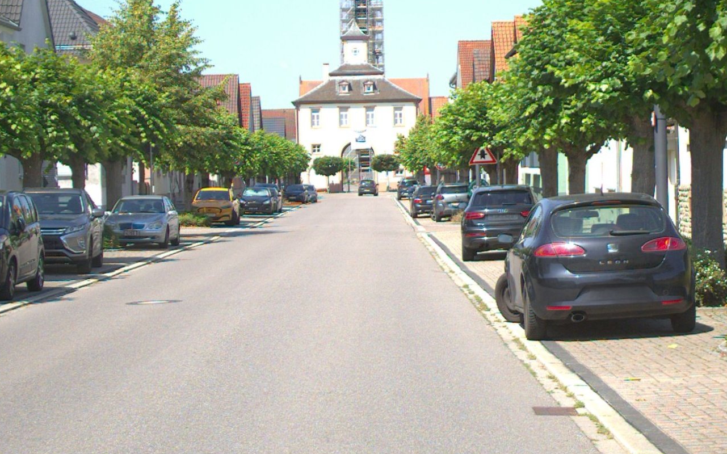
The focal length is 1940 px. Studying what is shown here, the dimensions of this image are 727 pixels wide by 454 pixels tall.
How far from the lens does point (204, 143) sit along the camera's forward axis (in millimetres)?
62152

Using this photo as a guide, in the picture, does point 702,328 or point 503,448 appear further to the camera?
point 702,328

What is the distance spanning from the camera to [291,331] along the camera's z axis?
21.0m

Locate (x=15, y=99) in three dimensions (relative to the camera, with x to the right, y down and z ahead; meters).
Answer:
(-6.06, -2.22, 33.98)

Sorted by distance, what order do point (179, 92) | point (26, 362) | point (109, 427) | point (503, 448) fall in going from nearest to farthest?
point (503, 448)
point (109, 427)
point (26, 362)
point (179, 92)

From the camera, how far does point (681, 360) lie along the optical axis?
17.0 metres

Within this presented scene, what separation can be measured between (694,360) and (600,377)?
1.46 meters

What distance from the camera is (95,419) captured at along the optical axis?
13.1 m

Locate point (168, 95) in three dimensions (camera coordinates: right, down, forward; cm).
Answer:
(-566, -381, 5651)

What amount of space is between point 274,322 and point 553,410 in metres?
8.83

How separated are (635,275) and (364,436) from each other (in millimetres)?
7500

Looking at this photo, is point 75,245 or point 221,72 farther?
point 221,72

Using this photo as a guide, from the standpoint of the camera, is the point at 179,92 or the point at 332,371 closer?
the point at 332,371

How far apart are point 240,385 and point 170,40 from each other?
48584 mm

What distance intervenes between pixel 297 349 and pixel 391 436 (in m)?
6.71

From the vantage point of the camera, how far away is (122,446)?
38.3ft

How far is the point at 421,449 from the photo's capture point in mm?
11534

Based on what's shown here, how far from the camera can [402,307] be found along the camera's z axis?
25170mm

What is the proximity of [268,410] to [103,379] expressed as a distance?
2892mm

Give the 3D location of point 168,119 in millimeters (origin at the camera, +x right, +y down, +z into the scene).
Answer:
(-5637, -3086, 56146)

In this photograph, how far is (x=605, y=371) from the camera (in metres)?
16.3

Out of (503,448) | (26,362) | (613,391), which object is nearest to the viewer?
(503,448)

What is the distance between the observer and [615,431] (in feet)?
40.9
